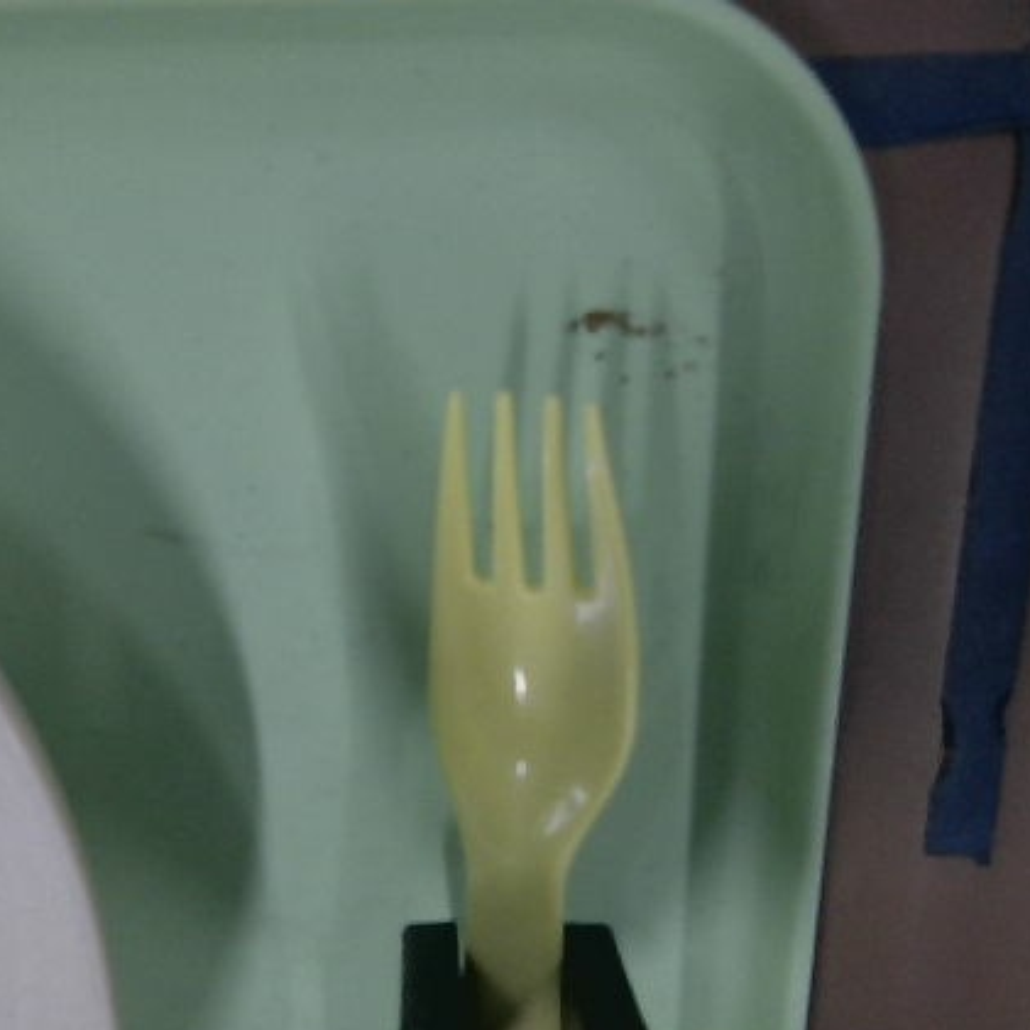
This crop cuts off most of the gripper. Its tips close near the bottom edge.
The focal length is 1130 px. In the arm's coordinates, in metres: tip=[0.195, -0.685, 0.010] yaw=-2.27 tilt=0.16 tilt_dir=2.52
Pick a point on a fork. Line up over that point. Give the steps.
Fork: at (534, 671)
Spot straight below the gripper: (509, 1004)
Offset right in the picture ≈ 0.003 m
Offset up in the picture ≈ 0.051 m
Picture right, in the arm's axes = (cos(yaw), sin(yaw)) = (cos(-2.27), sin(-2.27)) = (-0.644, -0.765)
Picture up, in the arm's axes = (-sin(yaw), cos(yaw)) = (0.765, -0.644)
Move = offset right × picture right + offset up × picture up = 0.003 × (-0.644, -0.765) + 0.051 × (0.765, -0.644) = (0.037, -0.035) m
Goal = tip + move = (0.195, -0.685) + (0.037, -0.035) = (0.232, -0.720) m
Distance to move = √(0.037² + (-0.035)²) = 0.051 m
Already lined up (within 0.02 m)? 0.051 ≥ 0.02, so no
